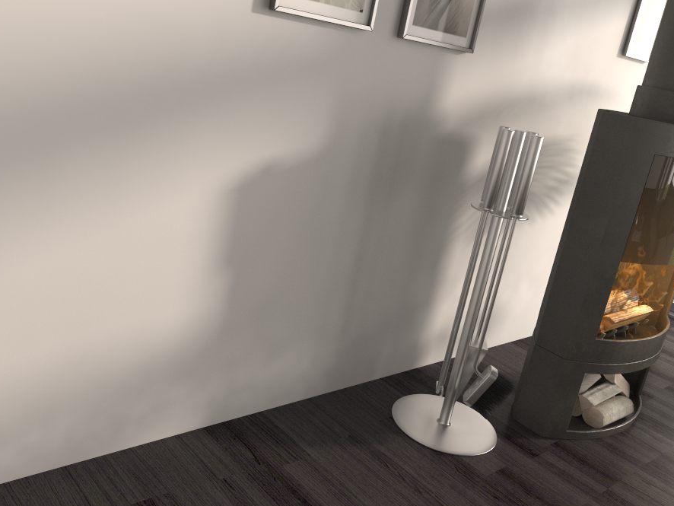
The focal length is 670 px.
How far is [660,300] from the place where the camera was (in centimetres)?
307

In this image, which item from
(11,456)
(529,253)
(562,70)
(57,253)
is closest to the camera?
(57,253)

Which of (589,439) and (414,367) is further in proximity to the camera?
(414,367)

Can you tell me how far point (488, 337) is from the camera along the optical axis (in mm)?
3334

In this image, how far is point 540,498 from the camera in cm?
227

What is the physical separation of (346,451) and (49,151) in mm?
1355

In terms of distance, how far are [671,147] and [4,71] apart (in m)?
2.08

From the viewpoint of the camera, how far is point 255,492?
2007 millimetres

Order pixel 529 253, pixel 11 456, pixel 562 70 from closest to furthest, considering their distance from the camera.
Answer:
pixel 11 456, pixel 562 70, pixel 529 253

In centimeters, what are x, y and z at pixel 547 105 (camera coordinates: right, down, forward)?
(93, -65, 297)

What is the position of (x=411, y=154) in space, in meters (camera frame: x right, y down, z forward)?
(0.27, -0.36, 2.47)

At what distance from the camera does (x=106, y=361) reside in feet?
6.28

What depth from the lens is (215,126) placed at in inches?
73.8

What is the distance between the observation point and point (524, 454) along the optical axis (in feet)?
8.21

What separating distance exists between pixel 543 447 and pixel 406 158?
1.19 metres

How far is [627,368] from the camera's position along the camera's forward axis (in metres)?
2.65

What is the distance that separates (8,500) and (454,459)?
1.40 metres

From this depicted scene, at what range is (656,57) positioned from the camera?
8.21 ft

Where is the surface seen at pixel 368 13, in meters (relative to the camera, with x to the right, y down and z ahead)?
(0.10, -0.75, 2.08)

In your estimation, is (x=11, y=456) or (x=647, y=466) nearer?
(x=11, y=456)

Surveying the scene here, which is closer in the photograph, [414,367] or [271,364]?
[271,364]

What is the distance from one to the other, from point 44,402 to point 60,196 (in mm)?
583

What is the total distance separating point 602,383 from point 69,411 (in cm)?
214
